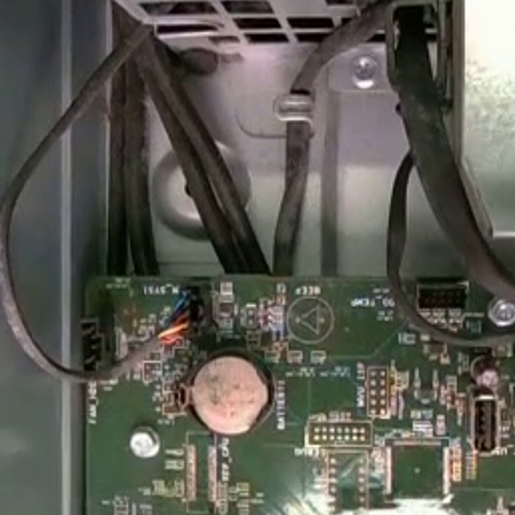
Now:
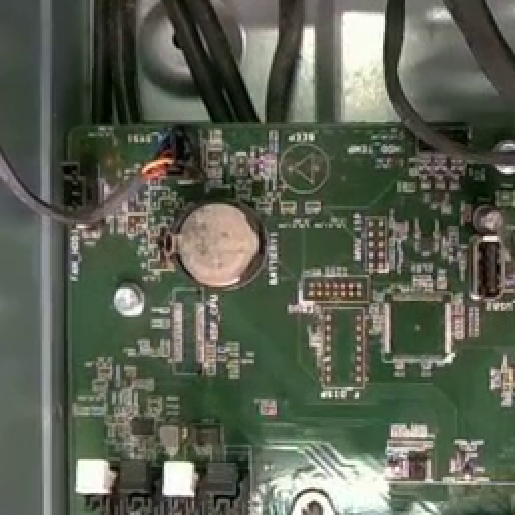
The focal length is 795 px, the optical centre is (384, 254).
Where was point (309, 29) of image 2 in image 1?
[314, 175]
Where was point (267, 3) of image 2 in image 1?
[274, 149]
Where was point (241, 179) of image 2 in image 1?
[250, 329]
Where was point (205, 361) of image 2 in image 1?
[216, 501]
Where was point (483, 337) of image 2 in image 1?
[480, 480]
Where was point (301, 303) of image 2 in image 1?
[307, 447]
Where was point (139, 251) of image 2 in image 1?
[154, 396]
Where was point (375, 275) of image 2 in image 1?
[378, 421]
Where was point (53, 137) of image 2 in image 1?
[72, 291]
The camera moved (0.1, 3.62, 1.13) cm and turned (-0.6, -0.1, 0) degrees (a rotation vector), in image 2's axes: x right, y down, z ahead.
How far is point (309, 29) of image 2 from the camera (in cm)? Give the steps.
Match in image 1: (314, 175)
Lens distortion: small
Without the rotation = (314, 175) rotated by (0.6, 0.1, 0) degrees = (315, 167)
Shift in y = 167 − 29 = 138 px
Pixels from centre = 167 − 254 = -87 px
Depth = (focal length × move down − pixels from centre × move ahead) / shift = (795 × 3.62 − (-87) × 1.13) / 138 = (2877.9 − (-98.31)) / 138 = 2976.21 / 138 = 21.6 cm
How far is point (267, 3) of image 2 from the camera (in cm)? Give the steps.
Match in image 1: (274, 149)
Lens distortion: small
Without the rotation = (274, 149) rotated by (0.6, 0.1, 0) degrees = (275, 141)
Shift in y = 141 − 3 = 138 px
Pixels from centre = 141 − 254 = -113 px
Depth = (focal length × move down − pixels from centre × move ahead) / shift = (795 × 3.62 − (-113) × 1.13) / 138 = (2877.9 − (-127.69)) / 138 = 3005.59 / 138 = 21.8 cm
